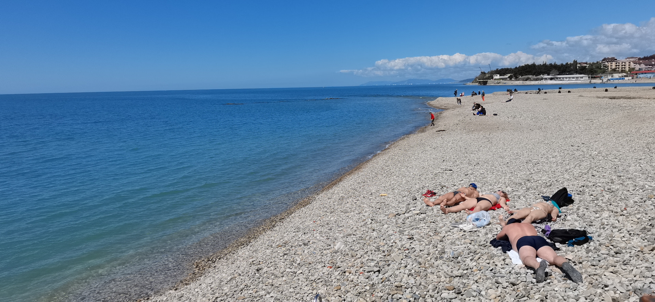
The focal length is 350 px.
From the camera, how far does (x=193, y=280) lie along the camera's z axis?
9445 millimetres

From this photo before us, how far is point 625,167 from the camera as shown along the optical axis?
41.0 ft

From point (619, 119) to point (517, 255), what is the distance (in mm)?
24906

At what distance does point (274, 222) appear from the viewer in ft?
43.1

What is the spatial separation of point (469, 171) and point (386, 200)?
488 cm

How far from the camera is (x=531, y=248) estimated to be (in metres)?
6.68

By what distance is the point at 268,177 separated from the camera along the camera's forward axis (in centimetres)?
2008

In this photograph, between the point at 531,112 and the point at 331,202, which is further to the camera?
the point at 531,112

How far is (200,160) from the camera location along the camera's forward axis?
83.0 ft

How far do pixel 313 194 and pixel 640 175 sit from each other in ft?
39.3

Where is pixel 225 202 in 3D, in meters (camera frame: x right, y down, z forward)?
(-4.66, 2.36, 15.90)

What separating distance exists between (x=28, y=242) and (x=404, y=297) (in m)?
13.6

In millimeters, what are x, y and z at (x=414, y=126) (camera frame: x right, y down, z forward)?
(9857, -2816, 39281)

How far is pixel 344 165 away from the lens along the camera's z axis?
22.1 metres

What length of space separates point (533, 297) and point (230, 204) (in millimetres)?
12562

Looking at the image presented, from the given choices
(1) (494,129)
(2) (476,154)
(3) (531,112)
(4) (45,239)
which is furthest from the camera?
(3) (531,112)

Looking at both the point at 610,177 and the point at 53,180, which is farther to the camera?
the point at 53,180

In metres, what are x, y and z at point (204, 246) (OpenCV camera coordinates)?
(-4.16, 3.22, 11.70)

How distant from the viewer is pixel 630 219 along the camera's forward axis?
776 centimetres

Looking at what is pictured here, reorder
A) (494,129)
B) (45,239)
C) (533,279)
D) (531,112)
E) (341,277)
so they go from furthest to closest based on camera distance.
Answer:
(531,112) > (494,129) > (45,239) > (341,277) > (533,279)

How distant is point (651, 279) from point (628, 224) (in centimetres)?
254

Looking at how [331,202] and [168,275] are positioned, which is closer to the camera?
[168,275]

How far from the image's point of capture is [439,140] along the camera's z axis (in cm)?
2442
